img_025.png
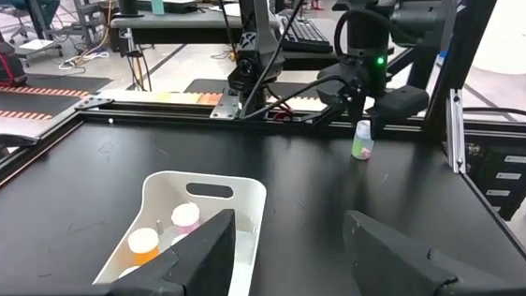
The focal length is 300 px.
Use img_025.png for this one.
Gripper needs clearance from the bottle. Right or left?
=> Left.
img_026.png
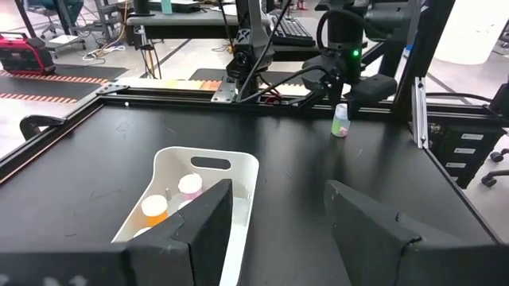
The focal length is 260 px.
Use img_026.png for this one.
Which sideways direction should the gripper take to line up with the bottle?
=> Right.
